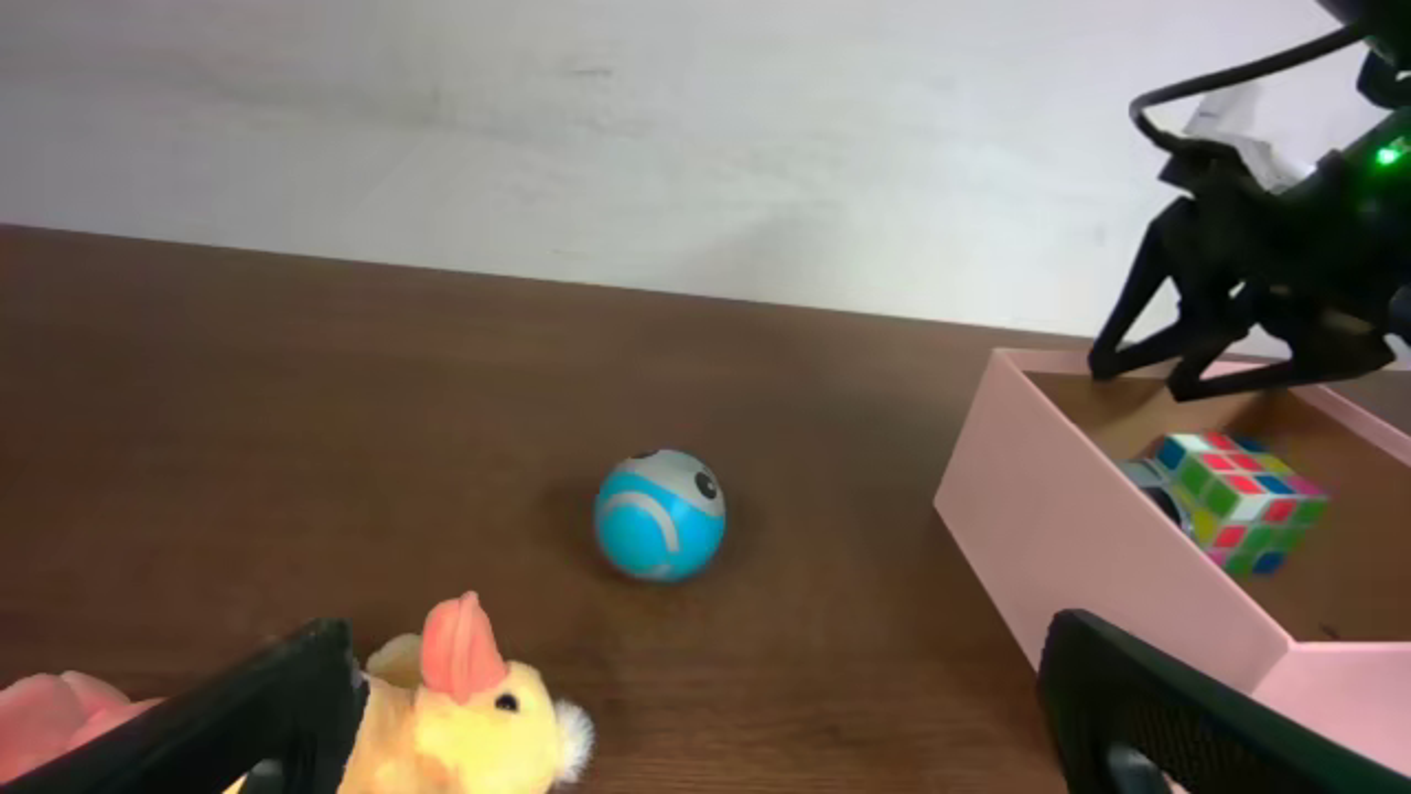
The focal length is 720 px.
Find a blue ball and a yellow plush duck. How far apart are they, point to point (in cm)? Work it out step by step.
Blue ball: at (658, 514), depth ≈ 29.7 cm
Yellow plush duck: at (468, 731), depth ≈ 20.7 cm
Difference across the image ≈ 6.9 cm
Depth difference = 29.7 − 20.7 = 9.0 cm
Straight-line distance = √(difference across the image² + depth difference²) = √(6.9² + 9.0²) = 11.3 cm
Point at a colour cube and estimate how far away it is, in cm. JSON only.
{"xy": [1251, 503], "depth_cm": 36.1}
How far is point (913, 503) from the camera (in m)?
0.409
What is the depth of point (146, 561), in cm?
30.1
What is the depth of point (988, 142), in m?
0.576
